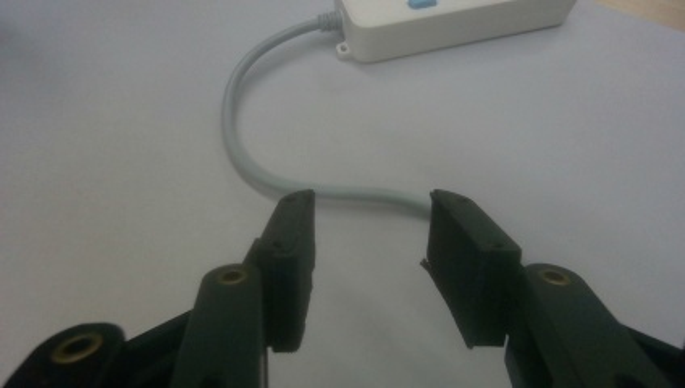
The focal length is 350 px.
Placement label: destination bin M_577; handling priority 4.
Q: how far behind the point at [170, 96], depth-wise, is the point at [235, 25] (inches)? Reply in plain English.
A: About 1.7 inches.
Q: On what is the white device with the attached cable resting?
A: On a pale, plain surface.
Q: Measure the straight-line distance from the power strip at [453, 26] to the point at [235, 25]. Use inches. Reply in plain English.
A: 6.6 inches or so.
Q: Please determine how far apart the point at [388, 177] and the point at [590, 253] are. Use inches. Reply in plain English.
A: Roughly 4.1 inches in a straight line.
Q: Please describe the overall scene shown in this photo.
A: A dark two-fingered gripper reaches in from the bottom of the view over a pale, plain surface. A grey cable curves across the surface and connects to a white device with a blue part on top, which is partly cut off by the upper edge of the photo.
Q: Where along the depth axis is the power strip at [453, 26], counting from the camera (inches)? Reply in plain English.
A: It's 9.4 inches away.
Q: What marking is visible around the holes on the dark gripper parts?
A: Brass-coloured rings.
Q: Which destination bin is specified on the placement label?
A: M_577.
